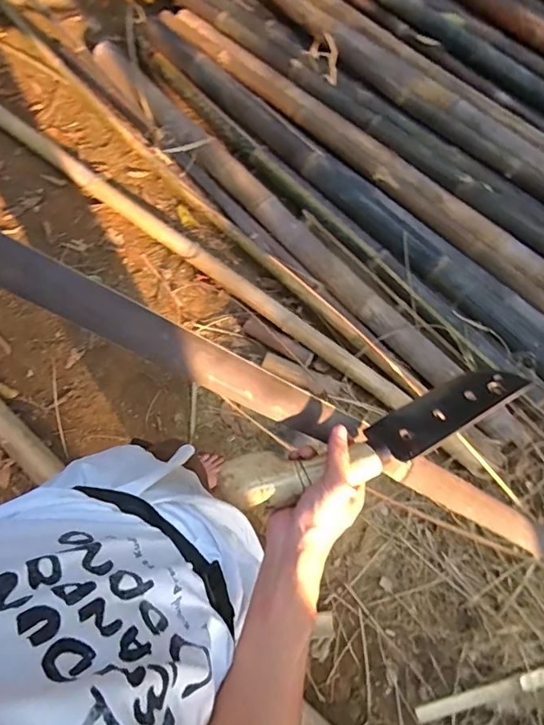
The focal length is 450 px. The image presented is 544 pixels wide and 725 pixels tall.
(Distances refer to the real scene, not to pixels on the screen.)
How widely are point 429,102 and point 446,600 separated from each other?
5.490ft

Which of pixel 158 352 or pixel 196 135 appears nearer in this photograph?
pixel 158 352

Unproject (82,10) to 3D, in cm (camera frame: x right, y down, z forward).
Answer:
(-82.9, -153.9, 194.0)

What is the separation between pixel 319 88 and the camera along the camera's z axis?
164.9 centimetres

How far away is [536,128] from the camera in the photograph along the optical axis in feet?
5.367

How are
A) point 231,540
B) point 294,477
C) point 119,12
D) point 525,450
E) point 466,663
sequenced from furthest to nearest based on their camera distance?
1. point 119,12
2. point 525,450
3. point 466,663
4. point 231,540
5. point 294,477

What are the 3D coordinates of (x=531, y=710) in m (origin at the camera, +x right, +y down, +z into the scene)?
(0.705, 0.947, 1.268)

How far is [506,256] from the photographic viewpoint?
1.499 meters

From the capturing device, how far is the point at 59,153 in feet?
5.572

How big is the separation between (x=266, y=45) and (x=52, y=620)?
1974 millimetres

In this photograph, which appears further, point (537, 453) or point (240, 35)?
point (240, 35)

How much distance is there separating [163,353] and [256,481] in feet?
0.507

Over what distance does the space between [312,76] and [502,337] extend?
1150 millimetres

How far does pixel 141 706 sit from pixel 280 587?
0.635ft

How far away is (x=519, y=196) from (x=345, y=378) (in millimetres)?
893

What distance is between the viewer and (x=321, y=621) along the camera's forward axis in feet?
4.313

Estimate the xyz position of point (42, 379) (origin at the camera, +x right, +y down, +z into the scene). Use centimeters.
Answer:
(-74.5, 5.5, 145.5)

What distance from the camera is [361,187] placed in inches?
60.74

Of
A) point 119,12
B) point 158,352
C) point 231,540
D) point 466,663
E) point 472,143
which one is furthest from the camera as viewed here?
point 119,12

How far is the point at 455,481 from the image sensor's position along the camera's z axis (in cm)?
63.4

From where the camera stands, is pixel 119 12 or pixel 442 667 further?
pixel 119 12

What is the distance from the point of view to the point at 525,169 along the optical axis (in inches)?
61.64

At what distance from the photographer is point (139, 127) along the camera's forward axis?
1.690m
